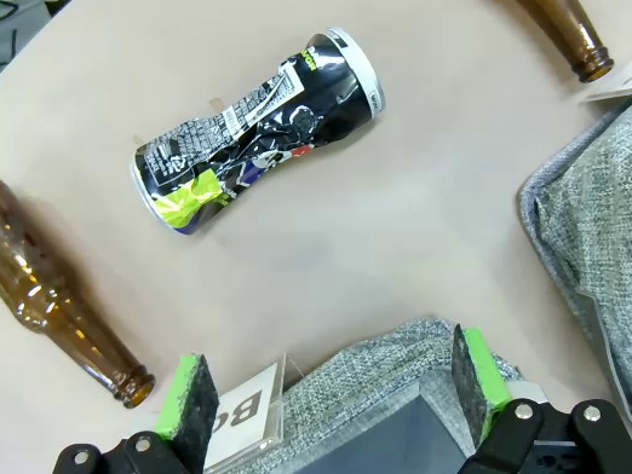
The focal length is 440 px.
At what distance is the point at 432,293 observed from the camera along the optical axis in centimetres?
23.5

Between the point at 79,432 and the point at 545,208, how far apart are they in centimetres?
33.3

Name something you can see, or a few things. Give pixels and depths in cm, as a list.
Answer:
- black can (256, 127): 21.3 cm
- tabletop (437, 218): 23.9 cm

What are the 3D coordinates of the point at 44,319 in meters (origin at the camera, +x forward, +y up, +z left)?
(0.221, -0.049, 0.160)

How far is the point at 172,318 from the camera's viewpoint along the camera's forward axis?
0.255 meters

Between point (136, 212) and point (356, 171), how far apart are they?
0.463 feet

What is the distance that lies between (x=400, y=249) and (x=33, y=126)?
0.288m

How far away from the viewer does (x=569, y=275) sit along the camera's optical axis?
20.5 cm

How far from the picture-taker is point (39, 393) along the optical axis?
26.6 cm

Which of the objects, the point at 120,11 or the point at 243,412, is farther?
the point at 120,11

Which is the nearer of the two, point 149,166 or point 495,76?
point 149,166

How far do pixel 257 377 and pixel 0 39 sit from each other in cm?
95.7

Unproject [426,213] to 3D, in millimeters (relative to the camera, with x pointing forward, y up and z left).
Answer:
(240, 13, -62)

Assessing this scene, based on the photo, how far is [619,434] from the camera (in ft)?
0.242

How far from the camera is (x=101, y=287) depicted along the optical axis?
0.265 metres

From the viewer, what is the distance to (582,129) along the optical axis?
23.0cm

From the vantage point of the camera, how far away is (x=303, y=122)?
212 mm
